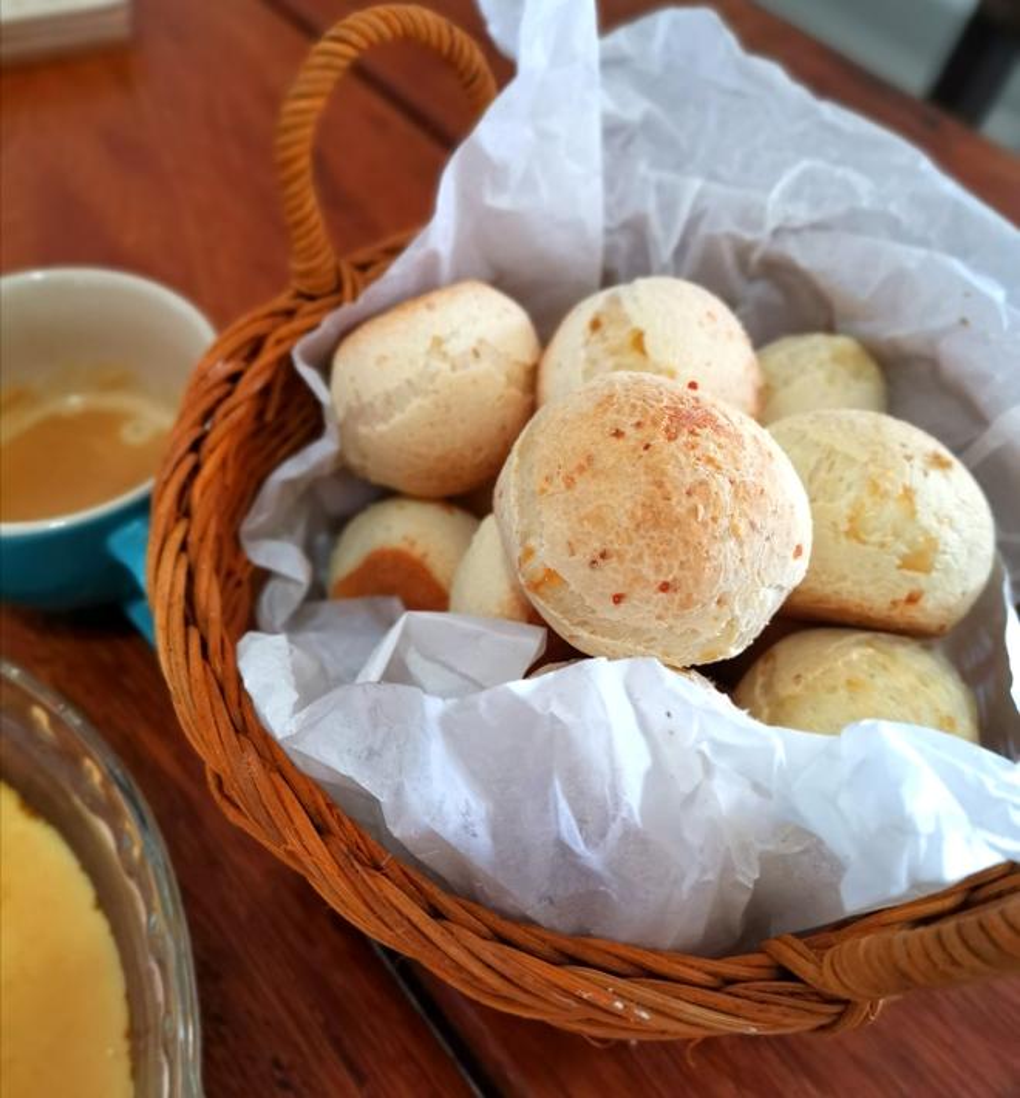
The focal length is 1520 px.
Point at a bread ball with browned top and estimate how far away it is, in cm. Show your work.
Pixel: (651, 521)
Endpoints: (512, 456), (793, 586)
Span in pixels = sqrt((793 - 512)^2 + (586 - 456)^2) = 310 px
True span: about 6.0 cm
Depth = focal length * true span / span in pixels = 1520 * 6.0 / 310 = 29.4 cm
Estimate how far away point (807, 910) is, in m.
0.294
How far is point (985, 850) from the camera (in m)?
0.271
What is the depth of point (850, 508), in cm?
32.1
